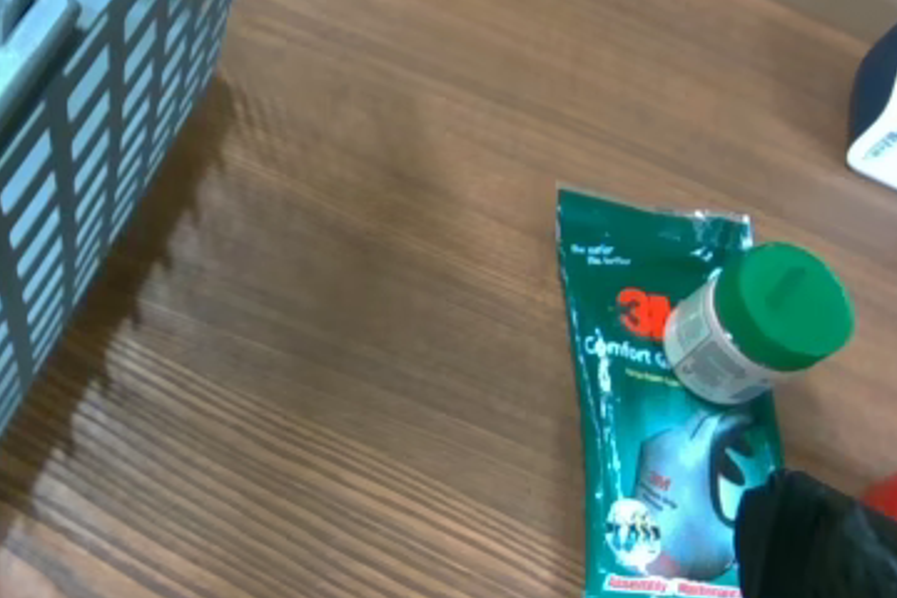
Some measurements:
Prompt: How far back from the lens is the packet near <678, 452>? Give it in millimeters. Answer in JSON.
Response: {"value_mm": 448}

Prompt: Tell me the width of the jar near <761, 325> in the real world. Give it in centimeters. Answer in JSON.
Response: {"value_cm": 6.6}

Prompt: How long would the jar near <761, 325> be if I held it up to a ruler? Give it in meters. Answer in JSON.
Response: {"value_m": 0.100}

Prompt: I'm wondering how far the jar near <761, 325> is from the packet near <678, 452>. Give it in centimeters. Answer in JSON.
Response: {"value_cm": 8.9}

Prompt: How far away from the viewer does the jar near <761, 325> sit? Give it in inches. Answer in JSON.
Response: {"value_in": 16.1}

